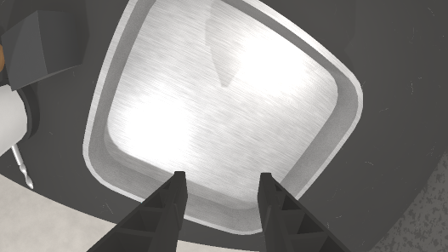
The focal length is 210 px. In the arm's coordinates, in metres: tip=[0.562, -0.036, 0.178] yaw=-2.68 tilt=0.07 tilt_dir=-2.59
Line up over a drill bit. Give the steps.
Drill bit: pixel (22, 164)
Going straight down, the gripper lands at: (216, 121)
Offset right in the image ≈ -0.307 m
Offset up in the image ≈ -0.055 m
Image right, in the arm's axes = (cos(yaw), sin(yaw)) = (cos(-2.68), sin(-2.68)) = (-0.895, -0.445)
Image up, in the arm's axes = (-sin(yaw), cos(yaw)) = (0.445, -0.895)
Move = offset right * image right + offset up * image up = -0.307 * (-0.895, -0.445) + (-0.055) * (0.445, -0.895) = (0.250, 0.186) m
Goal = tip + move = (0.562, -0.036) + (0.250, 0.186) = (0.812, 0.150) m
Distance to move = sqrt(0.250^2 + 0.186^2) = 0.312 m
Lined up already (within 0.02 m)? 0.312 >= 0.02, so no
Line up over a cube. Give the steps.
Cube: pixel (40, 47)
Going straight down, the gripper lands at: (216, 121)
Offset right in the image ≈ -0.147 m
Offset up in the image ≈ 0.095 m
Image right, in the arm's axes = (cos(yaw), sin(yaw)) = (cos(-2.68), sin(-2.68)) = (-0.895, -0.445)
Image up, in the arm's axes = (-sin(yaw), cos(yaw)) = (0.445, -0.895)
Move = offset right * image right + offset up * image up = -0.147 * (-0.895, -0.445) + 0.095 * (0.445, -0.895) = (0.174, -0.020) m
Goal = tip + move = (0.562, -0.036) + (0.174, -0.020) = (0.736, -0.056) m
Distance to move = sqrt(0.174^2 + (-0.020)^2) = 0.175 m
Lined up already (within 0.02 m)? 0.175 >= 0.02, so no
